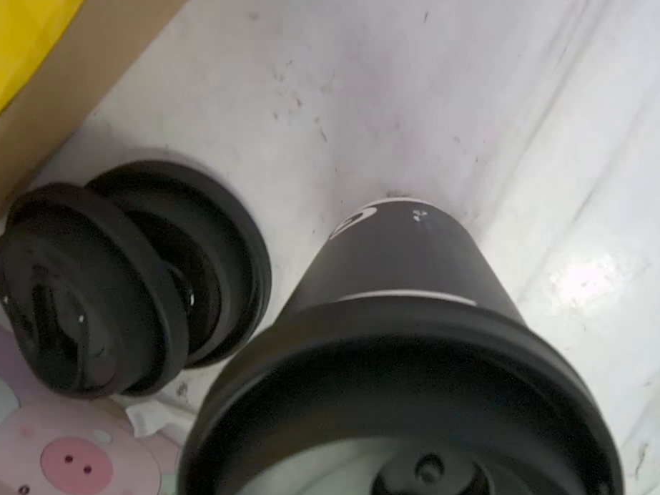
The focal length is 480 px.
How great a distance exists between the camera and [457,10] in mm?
167

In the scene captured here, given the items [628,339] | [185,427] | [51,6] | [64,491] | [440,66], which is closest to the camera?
[51,6]

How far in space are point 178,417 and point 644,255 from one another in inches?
8.87

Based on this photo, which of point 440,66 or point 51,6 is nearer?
point 51,6

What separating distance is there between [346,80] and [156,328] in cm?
11.4

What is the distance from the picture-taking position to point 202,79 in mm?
194

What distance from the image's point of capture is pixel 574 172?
17.6 centimetres

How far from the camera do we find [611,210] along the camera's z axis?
17.8 centimetres

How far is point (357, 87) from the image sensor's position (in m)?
0.183

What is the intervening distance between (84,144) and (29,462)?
0.125m

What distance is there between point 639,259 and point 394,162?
0.108 metres

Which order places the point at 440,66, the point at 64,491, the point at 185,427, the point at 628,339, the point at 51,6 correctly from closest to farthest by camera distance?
the point at 51,6 < the point at 440,66 < the point at 628,339 < the point at 64,491 < the point at 185,427

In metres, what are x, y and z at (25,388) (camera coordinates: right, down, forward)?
(-0.133, 0.059, 0.235)

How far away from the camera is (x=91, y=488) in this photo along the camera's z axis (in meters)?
0.222

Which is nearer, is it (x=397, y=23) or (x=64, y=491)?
(x=397, y=23)

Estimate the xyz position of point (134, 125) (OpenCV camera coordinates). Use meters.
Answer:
(-0.076, -0.046, 0.205)

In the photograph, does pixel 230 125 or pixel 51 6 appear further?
pixel 230 125

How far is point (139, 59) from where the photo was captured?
0.195 meters

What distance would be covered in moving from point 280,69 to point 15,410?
176 millimetres

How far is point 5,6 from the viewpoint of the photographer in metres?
0.155

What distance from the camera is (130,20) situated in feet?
0.545

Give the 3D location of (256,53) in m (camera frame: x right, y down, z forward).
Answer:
(-0.026, -0.068, 0.186)

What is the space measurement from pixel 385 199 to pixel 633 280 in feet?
0.356
